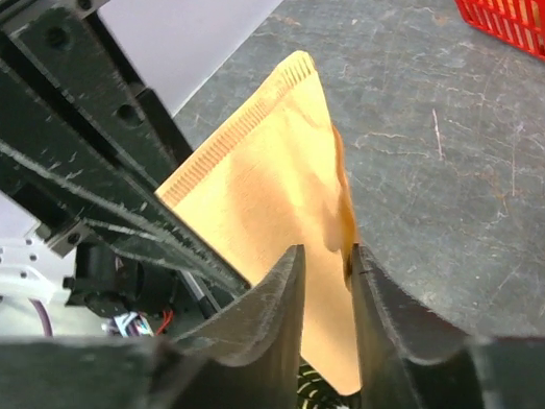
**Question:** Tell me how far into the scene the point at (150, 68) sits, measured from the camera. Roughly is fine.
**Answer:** around 30 inches

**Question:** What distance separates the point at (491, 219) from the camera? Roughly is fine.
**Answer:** around 17 inches

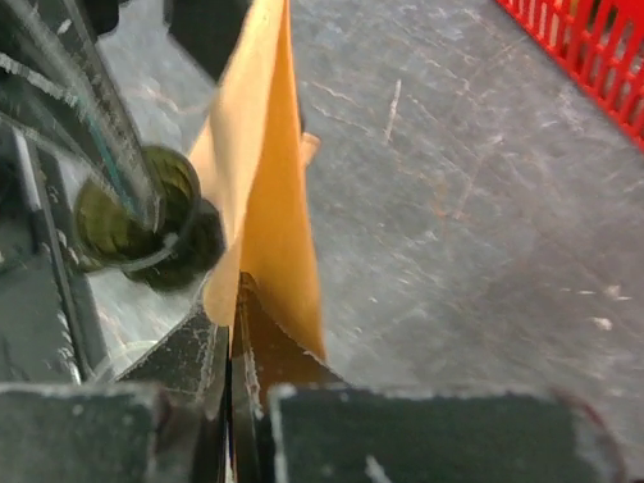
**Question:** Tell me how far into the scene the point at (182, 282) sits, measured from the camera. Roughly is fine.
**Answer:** around 18 inches

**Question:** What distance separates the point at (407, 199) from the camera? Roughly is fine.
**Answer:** around 18 inches

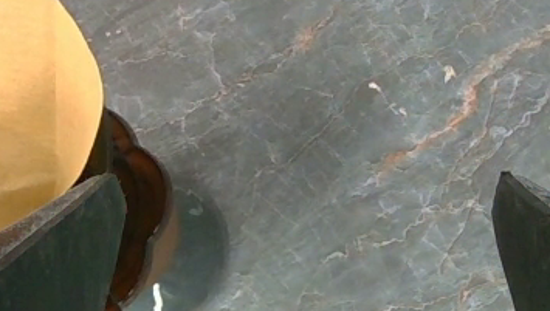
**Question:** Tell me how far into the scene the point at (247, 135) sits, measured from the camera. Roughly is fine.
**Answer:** around 17 inches

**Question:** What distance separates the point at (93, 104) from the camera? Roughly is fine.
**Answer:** around 8 inches

